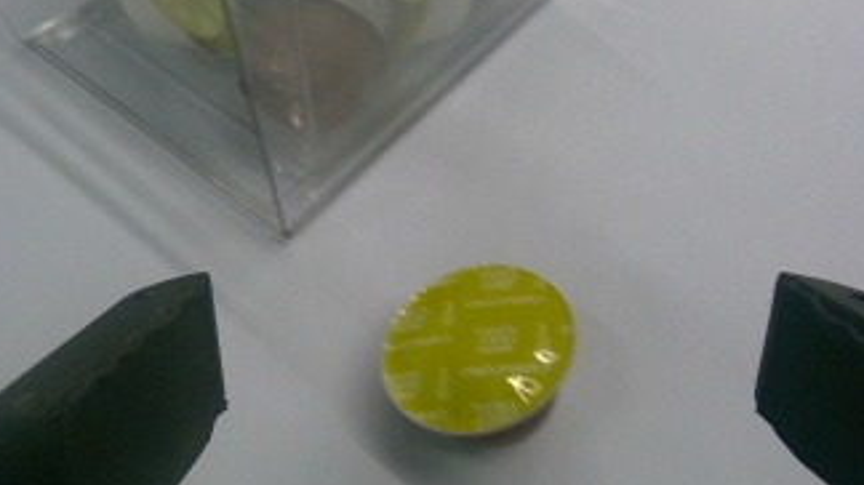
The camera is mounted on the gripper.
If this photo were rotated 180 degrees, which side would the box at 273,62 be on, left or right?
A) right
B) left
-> A
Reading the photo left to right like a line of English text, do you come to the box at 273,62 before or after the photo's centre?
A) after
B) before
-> B
